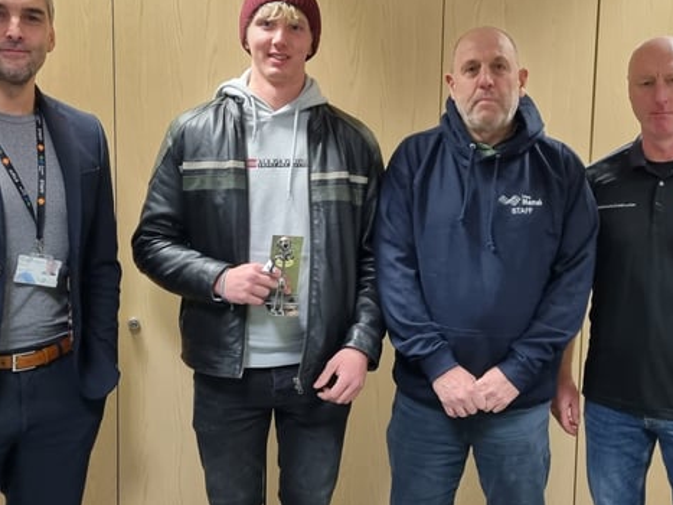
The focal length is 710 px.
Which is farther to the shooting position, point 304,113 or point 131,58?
point 131,58

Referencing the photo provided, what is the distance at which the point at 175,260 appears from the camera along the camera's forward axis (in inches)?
68.5

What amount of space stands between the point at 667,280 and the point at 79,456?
1538 millimetres

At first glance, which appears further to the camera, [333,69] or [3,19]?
[333,69]

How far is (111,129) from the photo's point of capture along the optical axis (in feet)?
7.22

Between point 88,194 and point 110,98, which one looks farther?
point 110,98

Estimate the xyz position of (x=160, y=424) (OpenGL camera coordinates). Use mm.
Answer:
(-579, -565, -2350)

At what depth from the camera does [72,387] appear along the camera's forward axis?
5.38 feet

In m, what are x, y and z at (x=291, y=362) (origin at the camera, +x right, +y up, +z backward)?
(-0.11, -0.28, -1.80)

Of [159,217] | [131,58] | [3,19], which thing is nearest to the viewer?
[3,19]

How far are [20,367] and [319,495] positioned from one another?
32.0 inches

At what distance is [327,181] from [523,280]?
1.81 feet

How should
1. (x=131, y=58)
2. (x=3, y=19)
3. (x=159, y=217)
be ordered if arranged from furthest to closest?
(x=131, y=58) → (x=159, y=217) → (x=3, y=19)

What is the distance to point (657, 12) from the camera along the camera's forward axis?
2604 millimetres

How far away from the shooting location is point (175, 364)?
2.33 metres

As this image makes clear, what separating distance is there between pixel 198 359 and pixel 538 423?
2.90 ft

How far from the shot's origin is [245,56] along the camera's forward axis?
89.4 inches

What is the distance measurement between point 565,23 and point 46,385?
207cm

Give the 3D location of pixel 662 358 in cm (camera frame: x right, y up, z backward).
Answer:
(85, -28, -188)

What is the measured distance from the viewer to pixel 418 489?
1862mm

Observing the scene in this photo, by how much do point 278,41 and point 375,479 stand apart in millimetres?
1571

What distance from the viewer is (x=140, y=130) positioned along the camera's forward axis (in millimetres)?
2224

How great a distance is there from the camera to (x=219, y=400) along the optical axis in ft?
5.94
